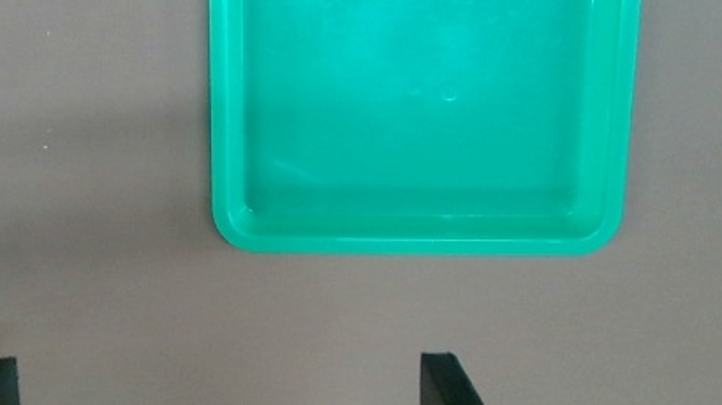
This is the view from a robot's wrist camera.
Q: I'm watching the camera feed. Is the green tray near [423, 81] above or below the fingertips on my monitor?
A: above
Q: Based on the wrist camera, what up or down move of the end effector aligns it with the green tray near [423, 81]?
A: up 44 millimeters
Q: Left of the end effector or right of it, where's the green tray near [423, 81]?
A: right
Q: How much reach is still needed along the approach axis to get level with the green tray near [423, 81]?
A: 406 millimeters
